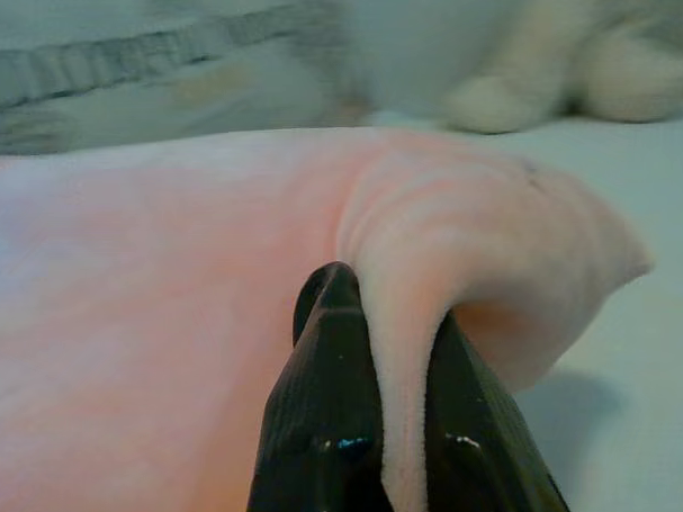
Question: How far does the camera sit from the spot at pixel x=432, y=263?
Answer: 7.3 cm

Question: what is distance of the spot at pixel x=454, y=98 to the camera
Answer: 95.0 cm

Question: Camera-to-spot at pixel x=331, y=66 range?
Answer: 102.9 cm

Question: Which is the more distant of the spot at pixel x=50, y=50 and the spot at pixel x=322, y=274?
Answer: the spot at pixel x=50, y=50

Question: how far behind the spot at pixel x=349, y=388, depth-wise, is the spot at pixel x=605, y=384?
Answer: 30.3 cm

